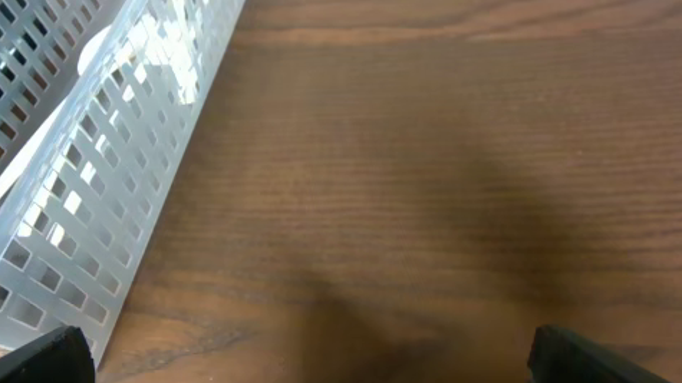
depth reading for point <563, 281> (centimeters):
20.3
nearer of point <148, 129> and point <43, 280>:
point <43, 280>
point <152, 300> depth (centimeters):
21.0
